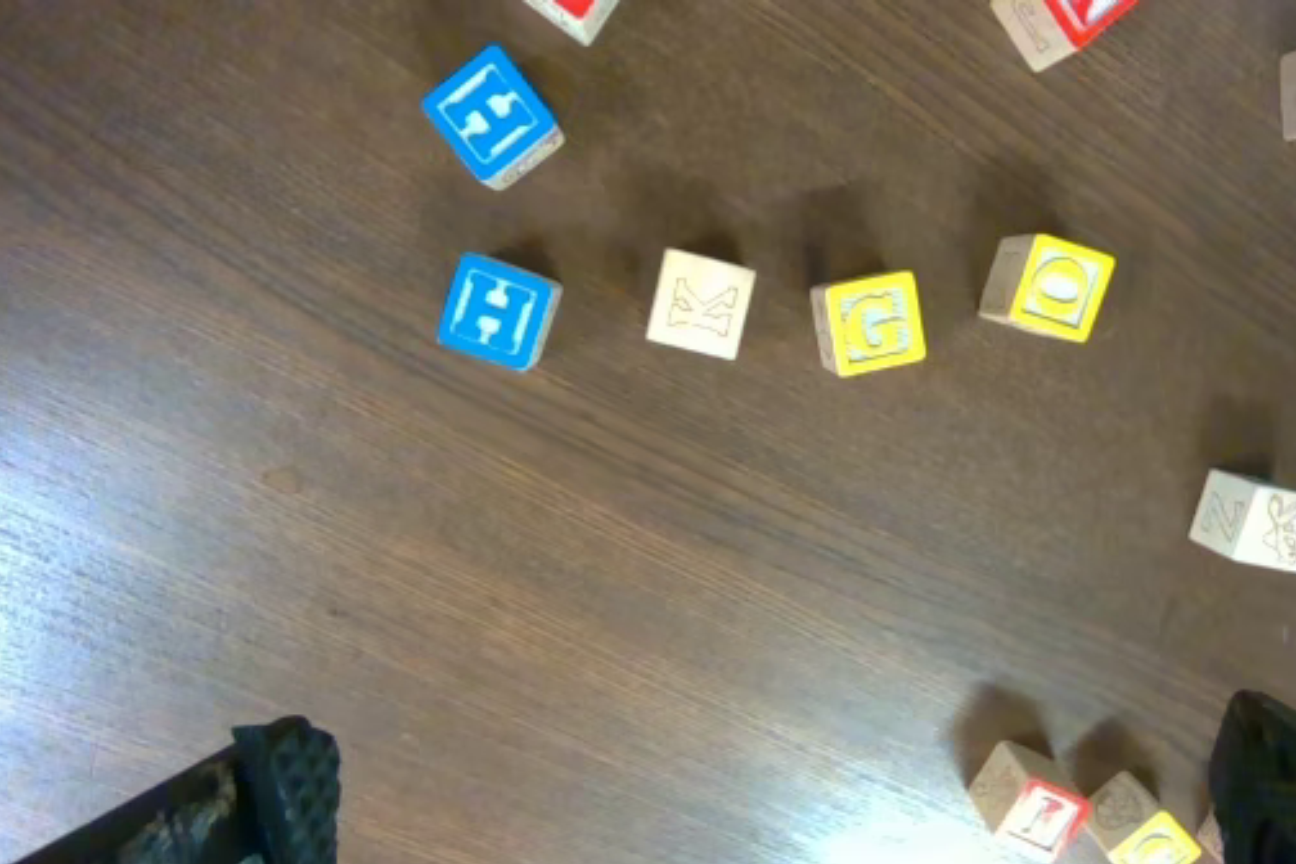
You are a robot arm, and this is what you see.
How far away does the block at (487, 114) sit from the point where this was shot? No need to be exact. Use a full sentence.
From the lens, the block at (487, 114) is about 25 centimeters away.
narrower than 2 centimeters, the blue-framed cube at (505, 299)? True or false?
false
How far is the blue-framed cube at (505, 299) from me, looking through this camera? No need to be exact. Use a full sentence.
Measured from the camera, the blue-framed cube at (505, 299) is 27 centimeters away.
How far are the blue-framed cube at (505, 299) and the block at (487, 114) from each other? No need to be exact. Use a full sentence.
The direct distance between the blue-framed cube at (505, 299) and the block at (487, 114) works out to 6 centimeters.
